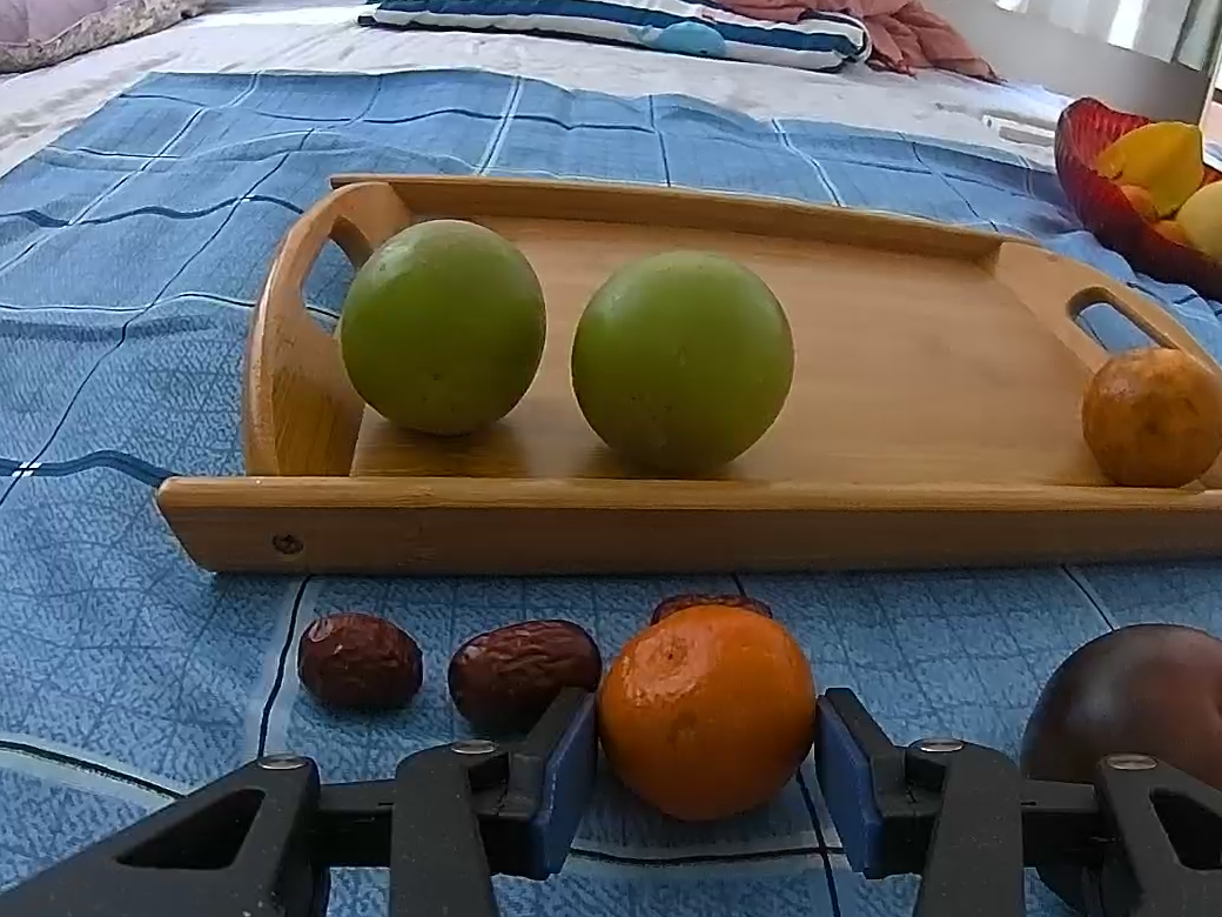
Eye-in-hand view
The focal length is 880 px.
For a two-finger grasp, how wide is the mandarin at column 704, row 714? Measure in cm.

I'd put it at 3.5 cm.

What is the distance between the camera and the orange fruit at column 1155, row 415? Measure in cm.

The orange fruit at column 1155, row 415 sits about 25.6 cm away.

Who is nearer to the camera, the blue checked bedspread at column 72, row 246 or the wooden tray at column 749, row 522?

The wooden tray, it seems.

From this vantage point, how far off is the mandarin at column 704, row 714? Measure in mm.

Around 134 mm.

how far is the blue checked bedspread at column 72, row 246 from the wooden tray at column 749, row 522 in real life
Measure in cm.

About 35.5 cm.

